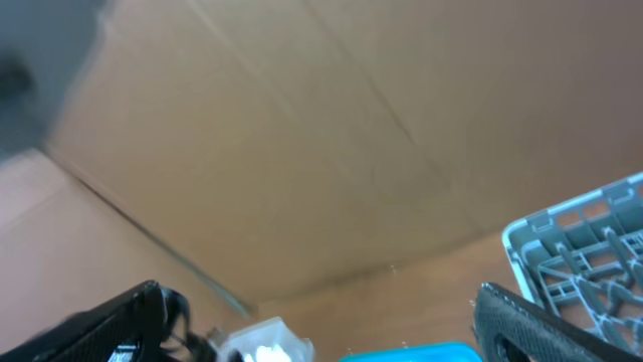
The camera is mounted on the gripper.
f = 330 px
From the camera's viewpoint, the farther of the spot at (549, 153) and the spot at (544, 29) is the spot at (549, 153).
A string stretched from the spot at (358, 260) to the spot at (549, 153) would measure 45 cm.
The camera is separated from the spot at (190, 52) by 56 cm.
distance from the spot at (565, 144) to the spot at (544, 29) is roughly 18 cm
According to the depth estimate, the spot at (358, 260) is 77 cm from the camera.
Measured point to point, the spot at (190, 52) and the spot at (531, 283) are 63 cm apart.
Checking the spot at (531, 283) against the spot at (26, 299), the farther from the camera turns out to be the spot at (26, 299).
